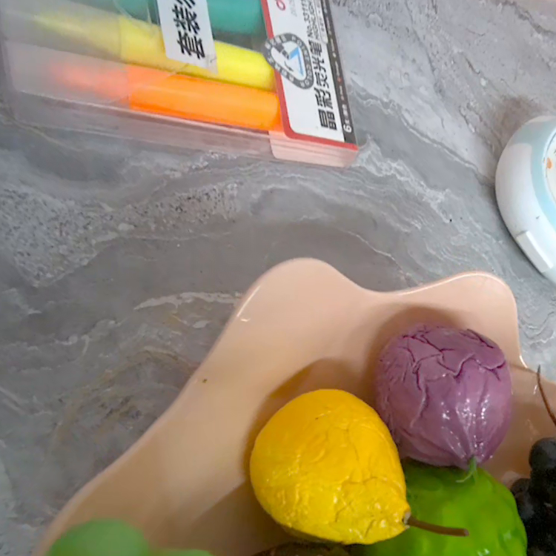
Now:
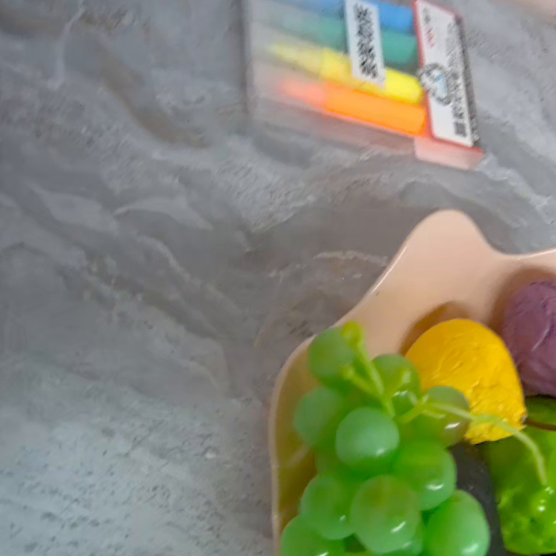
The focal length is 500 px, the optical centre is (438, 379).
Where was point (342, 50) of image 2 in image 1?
[149, 19]
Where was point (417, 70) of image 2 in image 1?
[264, 43]
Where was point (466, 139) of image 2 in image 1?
[336, 131]
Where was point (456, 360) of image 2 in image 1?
[319, 449]
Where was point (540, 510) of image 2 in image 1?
out of view
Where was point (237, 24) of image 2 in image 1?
out of view
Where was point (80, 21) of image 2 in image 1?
out of view
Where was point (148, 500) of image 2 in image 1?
out of view
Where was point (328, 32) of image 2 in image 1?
out of view
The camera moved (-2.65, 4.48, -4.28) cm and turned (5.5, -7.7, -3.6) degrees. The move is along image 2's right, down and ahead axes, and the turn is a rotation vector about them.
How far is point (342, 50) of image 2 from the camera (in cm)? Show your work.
Match in image 1: (149, 19)
Lens distortion: small, but non-square pixels can throw off triangulation
Estimated depth ≈ 26.3 cm
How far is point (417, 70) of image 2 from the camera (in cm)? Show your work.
Match in image 1: (264, 43)
Lens distortion: small, but non-square pixels can throw off triangulation
Estimated depth ≈ 28.9 cm
